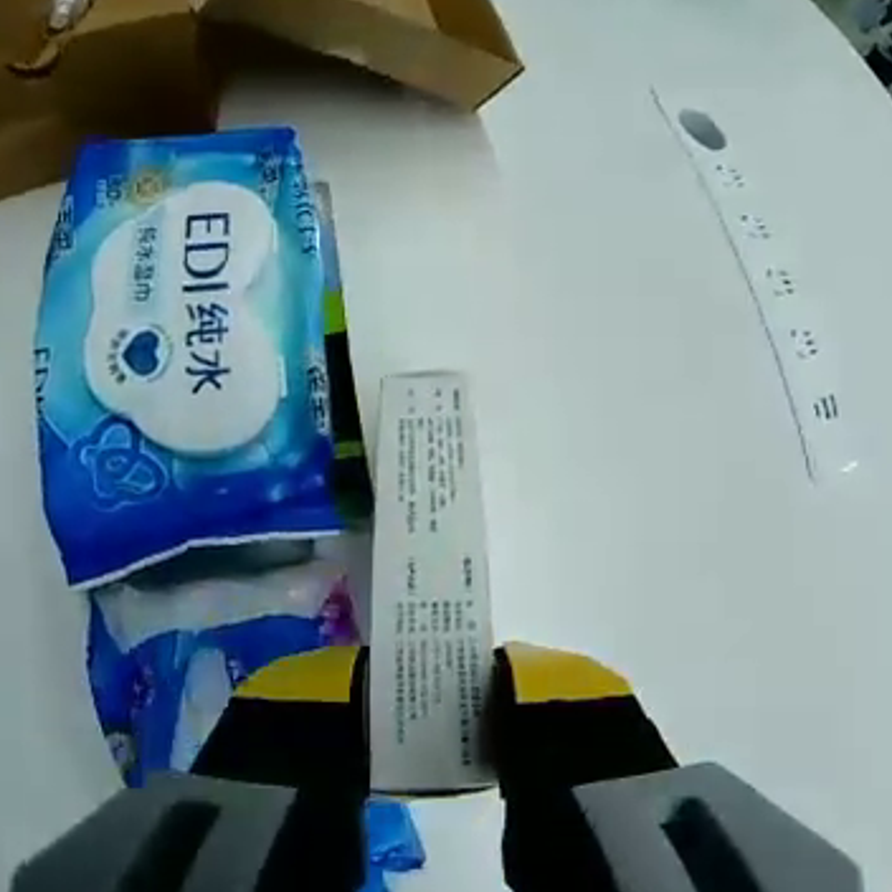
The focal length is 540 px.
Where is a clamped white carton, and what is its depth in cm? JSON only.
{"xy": [432, 579], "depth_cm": 11.4}
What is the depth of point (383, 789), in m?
0.08
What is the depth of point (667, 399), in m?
0.24
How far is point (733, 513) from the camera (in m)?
0.23
